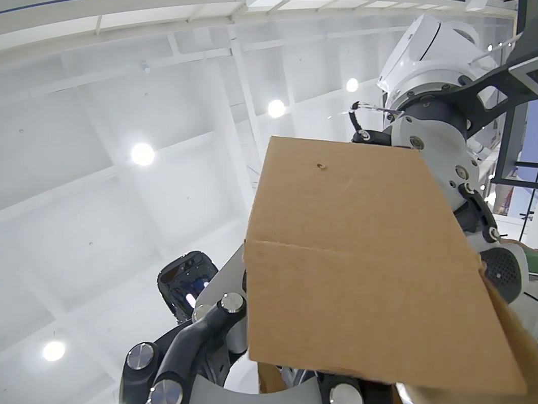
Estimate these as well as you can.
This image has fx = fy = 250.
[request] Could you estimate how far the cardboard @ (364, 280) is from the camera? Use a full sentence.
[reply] Along the camera's viewing axis, the cardboard @ (364, 280) is 6.9 cm out.
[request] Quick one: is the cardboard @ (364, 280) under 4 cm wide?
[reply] no
